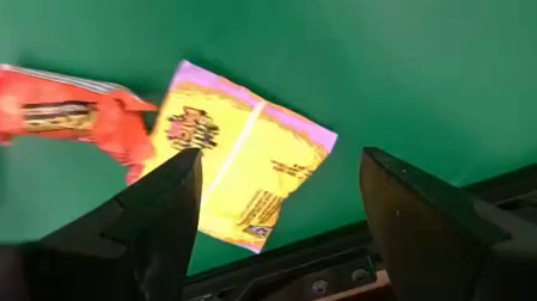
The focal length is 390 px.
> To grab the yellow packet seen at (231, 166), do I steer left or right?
Left
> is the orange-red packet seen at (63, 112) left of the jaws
Yes
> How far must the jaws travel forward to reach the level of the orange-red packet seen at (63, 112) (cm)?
Approx. 5.2cm
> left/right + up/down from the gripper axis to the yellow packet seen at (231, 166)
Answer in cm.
1.9cm to the left / 3.8cm down
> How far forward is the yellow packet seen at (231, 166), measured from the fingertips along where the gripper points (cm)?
Approx. 6.3cm
